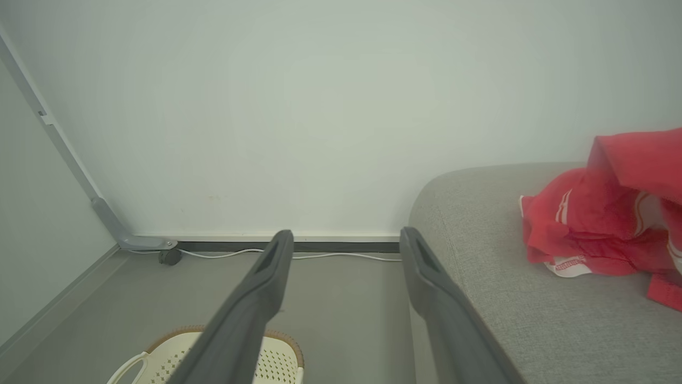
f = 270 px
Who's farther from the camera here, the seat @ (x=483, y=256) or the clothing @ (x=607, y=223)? seat
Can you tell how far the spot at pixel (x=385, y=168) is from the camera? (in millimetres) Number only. 715
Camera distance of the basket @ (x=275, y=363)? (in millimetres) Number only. 492
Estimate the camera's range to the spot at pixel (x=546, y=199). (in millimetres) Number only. 278
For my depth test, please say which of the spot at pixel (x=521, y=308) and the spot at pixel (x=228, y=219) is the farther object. spot at pixel (x=228, y=219)
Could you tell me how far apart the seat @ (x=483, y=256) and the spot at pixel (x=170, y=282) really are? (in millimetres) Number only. 917
